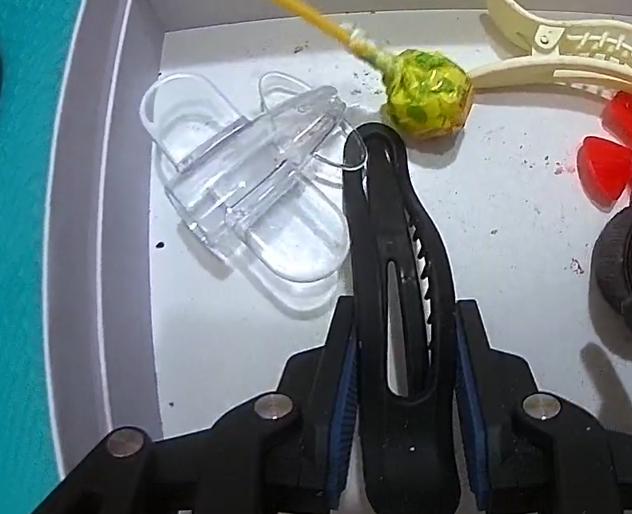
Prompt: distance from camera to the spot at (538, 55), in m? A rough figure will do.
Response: 0.13 metres

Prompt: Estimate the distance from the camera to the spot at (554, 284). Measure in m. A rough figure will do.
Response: 0.14 metres

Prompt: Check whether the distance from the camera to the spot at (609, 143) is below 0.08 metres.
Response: No

